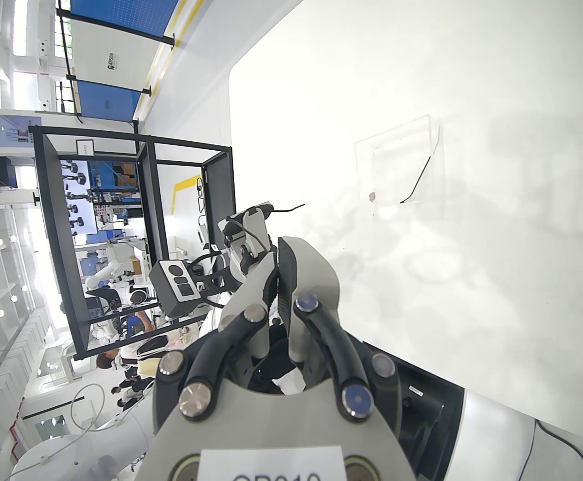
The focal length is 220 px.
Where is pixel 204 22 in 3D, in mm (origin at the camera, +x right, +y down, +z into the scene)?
(-928, -2577, 2327)

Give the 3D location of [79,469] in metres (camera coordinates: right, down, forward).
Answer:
(-0.314, 0.347, 0.293)

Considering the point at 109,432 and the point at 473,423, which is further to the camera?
the point at 473,423

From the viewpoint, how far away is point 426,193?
27.1 cm

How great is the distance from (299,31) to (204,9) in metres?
3.138

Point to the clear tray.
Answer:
(391,150)

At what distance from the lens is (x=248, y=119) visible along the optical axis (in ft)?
1.842

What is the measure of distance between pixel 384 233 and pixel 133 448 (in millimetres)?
544

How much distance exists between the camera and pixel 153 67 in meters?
3.695

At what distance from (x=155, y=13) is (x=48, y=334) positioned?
5770 mm

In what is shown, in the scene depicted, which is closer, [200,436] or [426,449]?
[200,436]

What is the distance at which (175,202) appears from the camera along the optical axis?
3.567m

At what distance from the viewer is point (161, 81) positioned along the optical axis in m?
3.719

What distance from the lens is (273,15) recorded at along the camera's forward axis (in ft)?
4.946

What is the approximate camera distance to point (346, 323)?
39.8cm

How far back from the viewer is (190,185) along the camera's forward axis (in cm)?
304.4

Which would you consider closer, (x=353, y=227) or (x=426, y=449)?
(x=353, y=227)

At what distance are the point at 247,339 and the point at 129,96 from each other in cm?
588.2
